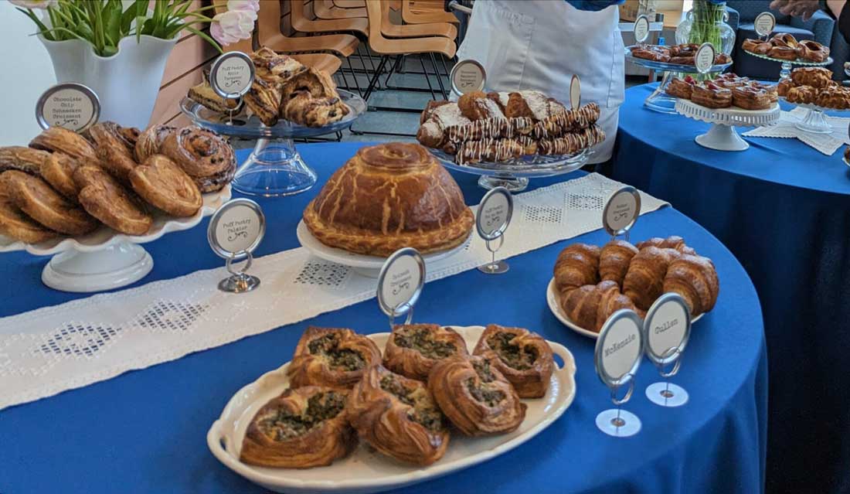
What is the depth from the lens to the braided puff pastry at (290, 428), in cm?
75.5
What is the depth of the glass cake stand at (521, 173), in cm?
154.3
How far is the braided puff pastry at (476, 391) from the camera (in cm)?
78.2
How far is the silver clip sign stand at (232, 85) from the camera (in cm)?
150.1
